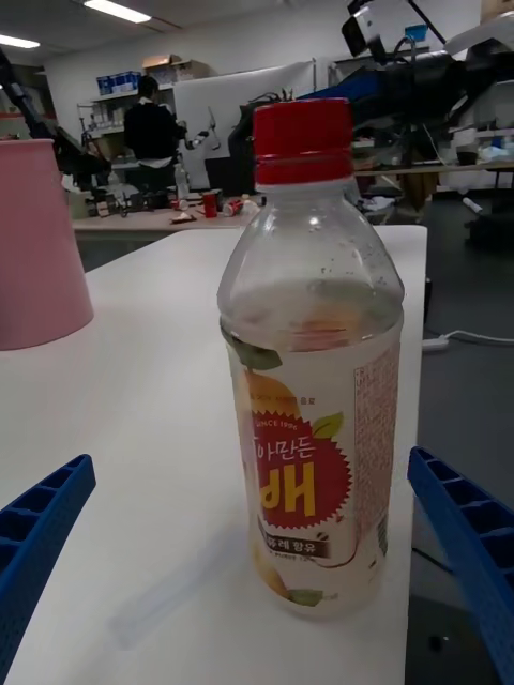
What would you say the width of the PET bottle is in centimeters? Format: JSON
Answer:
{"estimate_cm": 6.2}
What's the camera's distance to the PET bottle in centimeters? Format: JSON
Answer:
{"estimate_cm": 13.7}
